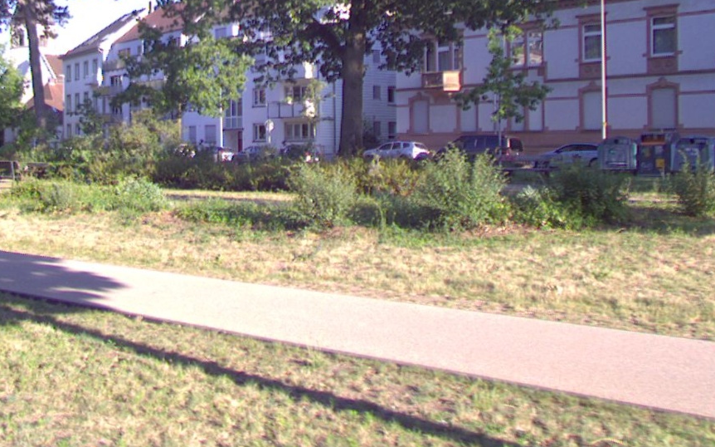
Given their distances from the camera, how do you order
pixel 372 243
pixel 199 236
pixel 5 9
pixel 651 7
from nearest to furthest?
pixel 372 243 < pixel 199 236 < pixel 651 7 < pixel 5 9

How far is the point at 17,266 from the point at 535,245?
249 inches

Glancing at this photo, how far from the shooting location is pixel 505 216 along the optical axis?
11.5 meters

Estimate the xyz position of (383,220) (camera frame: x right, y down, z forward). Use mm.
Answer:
(351, -50, 12430)

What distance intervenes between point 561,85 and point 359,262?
41.6 meters

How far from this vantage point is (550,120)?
4974 centimetres

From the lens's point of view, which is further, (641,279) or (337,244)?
(337,244)

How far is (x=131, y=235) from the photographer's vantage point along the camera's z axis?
12504 millimetres

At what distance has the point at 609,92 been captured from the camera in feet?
156

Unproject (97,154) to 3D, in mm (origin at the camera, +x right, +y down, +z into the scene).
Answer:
(-11932, -2991, 36740)

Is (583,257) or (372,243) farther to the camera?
(372,243)

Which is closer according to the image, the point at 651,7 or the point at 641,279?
the point at 641,279

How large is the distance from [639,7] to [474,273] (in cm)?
4129

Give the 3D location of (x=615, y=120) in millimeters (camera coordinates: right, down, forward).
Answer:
(13860, -5571, 47460)

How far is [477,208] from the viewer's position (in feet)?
36.1

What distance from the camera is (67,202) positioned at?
14029 millimetres

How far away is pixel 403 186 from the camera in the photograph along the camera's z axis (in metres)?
18.3

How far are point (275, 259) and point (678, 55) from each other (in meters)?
40.0

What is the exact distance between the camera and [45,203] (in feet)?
47.0

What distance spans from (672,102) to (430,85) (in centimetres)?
1400

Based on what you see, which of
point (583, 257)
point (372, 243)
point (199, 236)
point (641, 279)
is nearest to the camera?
point (641, 279)

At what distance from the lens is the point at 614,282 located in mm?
8457

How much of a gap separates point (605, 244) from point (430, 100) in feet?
147
